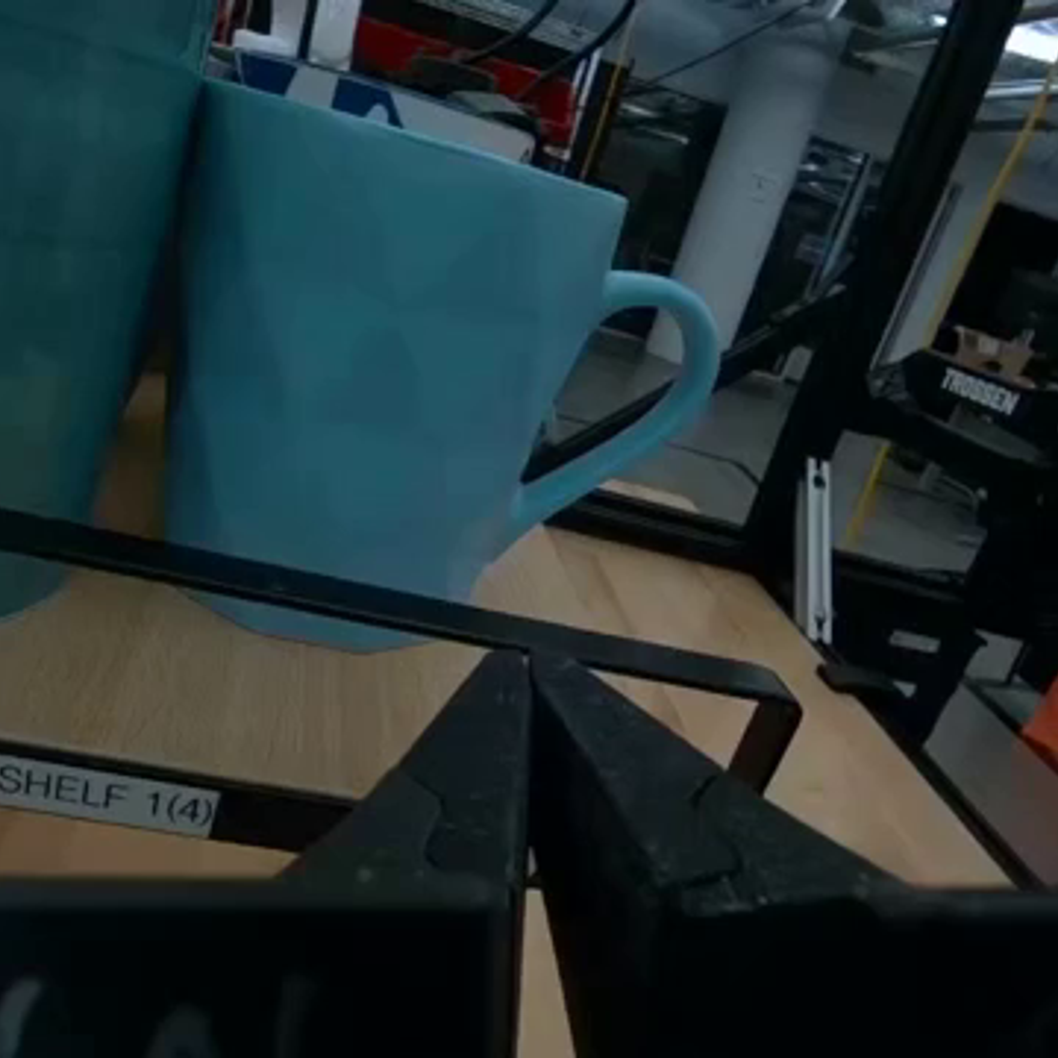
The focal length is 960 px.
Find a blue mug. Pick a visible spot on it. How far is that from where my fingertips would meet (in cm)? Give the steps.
Where the fingertips would meet: at (541, 706), depth ≈ 11.0 cm
Blue mug: at (404, 289), depth ≈ 16.4 cm
Forward = object depth - fingertip depth = 16.4 - 11.0 = 5.4 cm
Right of the fingertips ≈ -1.9 cm
Down from the fingertips ≈ -6.2 cm
Total distance = √(forward² + right² + down²) = √(5.4² + (-1.9)² + (-6.2)²) = 8.4 cm
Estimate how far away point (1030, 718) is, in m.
2.872
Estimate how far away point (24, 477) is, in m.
0.165
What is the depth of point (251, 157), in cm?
16.3
